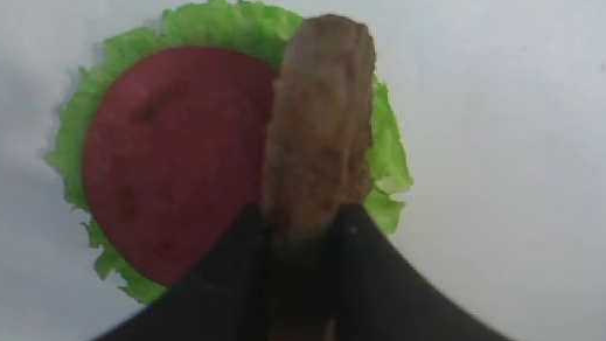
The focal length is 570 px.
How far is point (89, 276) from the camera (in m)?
0.22
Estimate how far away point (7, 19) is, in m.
0.21
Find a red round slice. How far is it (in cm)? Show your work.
Location: (174, 145)
Edges: (156, 281), (189, 47)
Span in pixels = √((189 − 156)² + (281 − 47)²) = 236 px
True span ≈ 7.9 cm
Distance = focal length × true span / span in pixels = 570 × 7.9 / 236 = 19.1 cm
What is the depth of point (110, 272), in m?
0.22
